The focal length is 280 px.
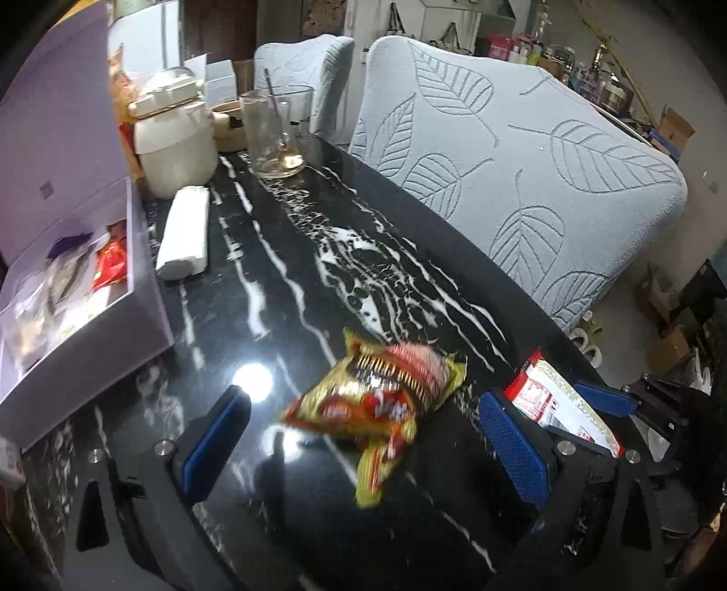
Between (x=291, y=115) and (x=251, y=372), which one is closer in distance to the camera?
(x=251, y=372)

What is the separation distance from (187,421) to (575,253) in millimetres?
352

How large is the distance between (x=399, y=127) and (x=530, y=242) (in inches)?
9.16

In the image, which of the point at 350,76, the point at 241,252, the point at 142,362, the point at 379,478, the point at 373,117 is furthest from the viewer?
the point at 350,76

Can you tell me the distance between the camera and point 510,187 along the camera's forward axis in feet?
0.85

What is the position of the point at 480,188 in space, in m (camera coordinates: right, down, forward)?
(0.140, -0.139, 0.285)

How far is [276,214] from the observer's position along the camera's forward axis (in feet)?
0.84

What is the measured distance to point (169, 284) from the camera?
0.19 m

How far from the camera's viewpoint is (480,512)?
118mm

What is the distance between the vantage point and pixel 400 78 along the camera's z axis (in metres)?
0.29

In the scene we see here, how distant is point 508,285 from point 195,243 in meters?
0.28

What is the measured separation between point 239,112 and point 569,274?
467 millimetres

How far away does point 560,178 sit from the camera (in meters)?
0.21

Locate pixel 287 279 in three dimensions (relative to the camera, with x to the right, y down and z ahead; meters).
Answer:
(-0.057, -0.022, 0.207)

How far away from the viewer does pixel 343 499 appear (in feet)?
0.40

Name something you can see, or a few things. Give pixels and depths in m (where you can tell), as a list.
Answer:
- black marble table (318, 273): 0.214 m
- white jar (175, 137): 0.205 m
- spoon (290, 157): 0.288 m
- crumpled yellow-red snack bag (382, 400): 0.108 m
- open purple box (87, 291)
- white roll (184, 232): 0.203 m

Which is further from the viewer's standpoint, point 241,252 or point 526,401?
point 241,252

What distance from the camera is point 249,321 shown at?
182 mm
